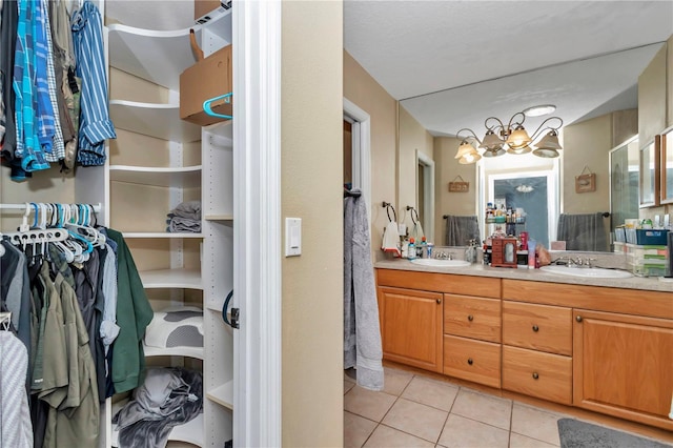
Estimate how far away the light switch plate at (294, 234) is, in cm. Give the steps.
Endpoints: (293, 217), (293, 256)
Physical size ≈ 11.9 cm
Apparent size = 256 − 217 = 39 px
Focal length ≈ 310 px
Distance from the camera = focal length × physical size ÷ apparent size = 310 × 11.9 ÷ 39 = 94.6 cm
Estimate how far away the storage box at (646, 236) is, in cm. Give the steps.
Endpoints: (625, 236), (667, 237)
Physical size ≈ 24.3 cm
Apparent size = √((667 − 625)² + (237 − 236)²) = 42 px
Distance from the camera = focal length × physical size ÷ apparent size = 310 × 24.3 ÷ 42 = 179.4 cm
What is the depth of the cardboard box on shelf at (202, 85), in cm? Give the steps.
Endpoints: (209, 55), (208, 125)
Physical size ≈ 27.2 cm
Apparent size = √((209 − 208)² + (125 − 55)²) = 70 px
Distance from the camera = focal length × physical size ÷ apparent size = 310 × 27.2 ÷ 70 = 120.5 cm
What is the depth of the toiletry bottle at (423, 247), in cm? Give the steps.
Endpoints: (423, 236), (423, 258)
Physical size ≈ 20.1 cm
Apparent size = 258 − 236 = 22 px
Distance from the camera = focal length × physical size ÷ apparent size = 310 × 20.1 ÷ 22 = 283.2 cm
